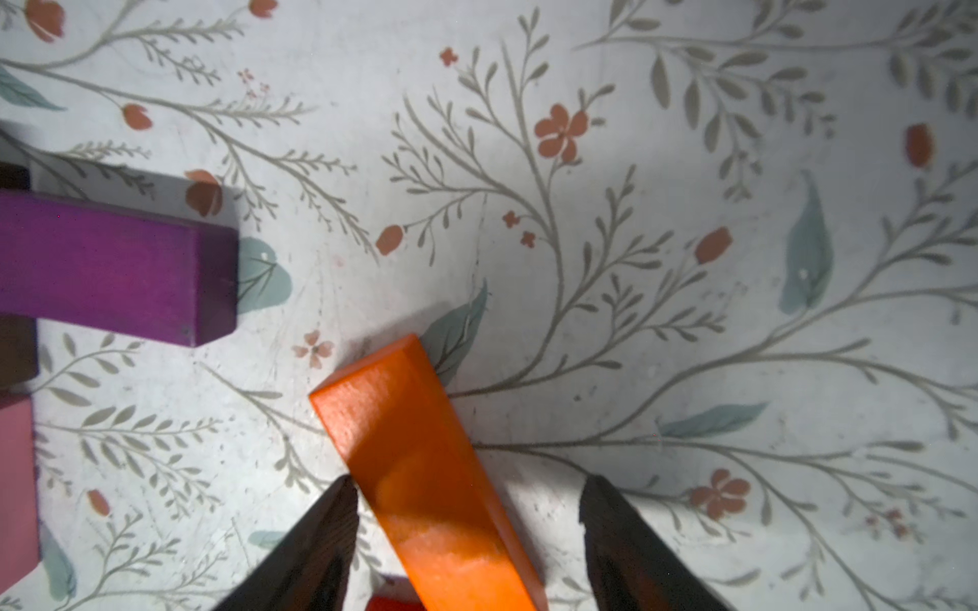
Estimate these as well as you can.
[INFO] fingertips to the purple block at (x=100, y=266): 11 cm
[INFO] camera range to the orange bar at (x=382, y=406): 9 cm
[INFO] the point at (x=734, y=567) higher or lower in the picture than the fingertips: lower
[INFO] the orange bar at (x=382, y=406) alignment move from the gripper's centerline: 2 cm left; 3 cm up
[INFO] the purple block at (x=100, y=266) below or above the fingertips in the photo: above
